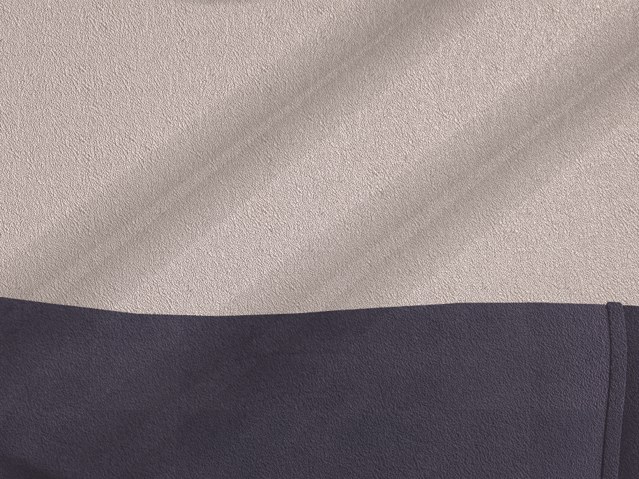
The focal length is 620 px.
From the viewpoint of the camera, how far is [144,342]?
0.89 m

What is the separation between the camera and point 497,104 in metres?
0.90

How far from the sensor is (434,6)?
90cm

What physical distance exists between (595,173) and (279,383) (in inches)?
21.6

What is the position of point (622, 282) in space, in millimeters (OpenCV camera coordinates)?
(442, 63, 898)

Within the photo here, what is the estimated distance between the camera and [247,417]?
880 mm

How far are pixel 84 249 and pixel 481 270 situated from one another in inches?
22.9

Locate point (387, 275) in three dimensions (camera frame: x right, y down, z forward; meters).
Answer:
(0.10, 0.05, 0.90)

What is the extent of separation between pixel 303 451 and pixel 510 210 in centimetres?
46

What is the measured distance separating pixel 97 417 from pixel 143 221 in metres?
0.28

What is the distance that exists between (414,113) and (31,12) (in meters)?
0.58

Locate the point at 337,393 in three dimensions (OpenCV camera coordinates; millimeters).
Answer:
(26, 219, 881)

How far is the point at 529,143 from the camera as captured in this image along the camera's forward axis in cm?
90

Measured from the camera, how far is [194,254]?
904 mm

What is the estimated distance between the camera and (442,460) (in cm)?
88

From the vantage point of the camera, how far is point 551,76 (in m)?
0.90

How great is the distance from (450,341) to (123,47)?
0.64 metres

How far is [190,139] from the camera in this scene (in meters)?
0.90
